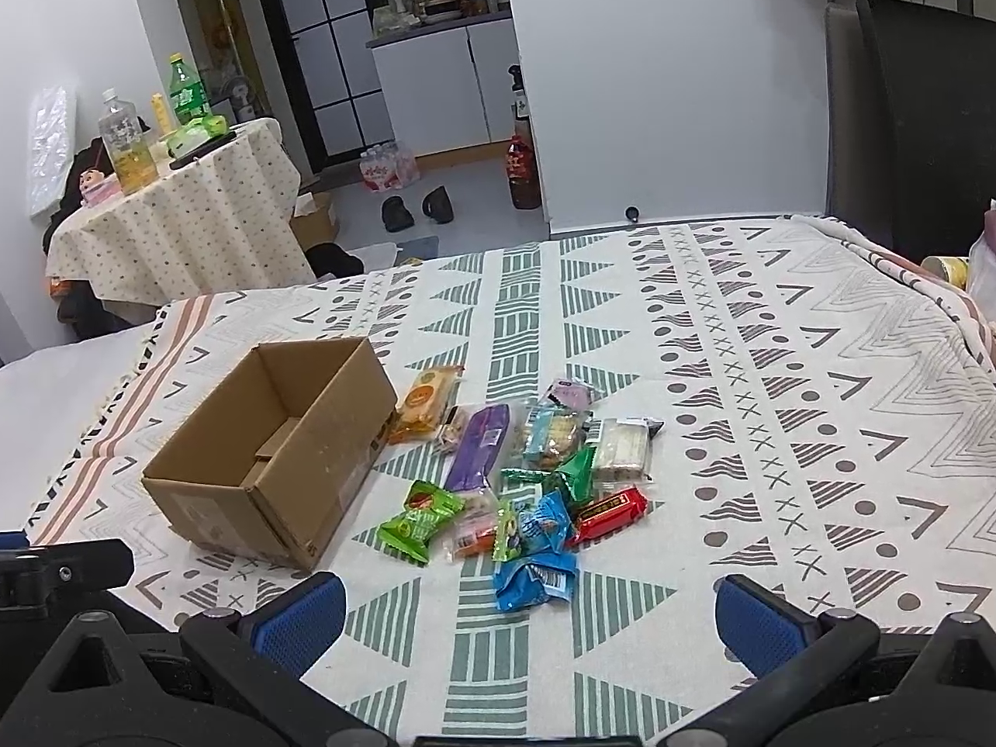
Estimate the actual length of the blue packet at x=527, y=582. Roughly 5.9cm
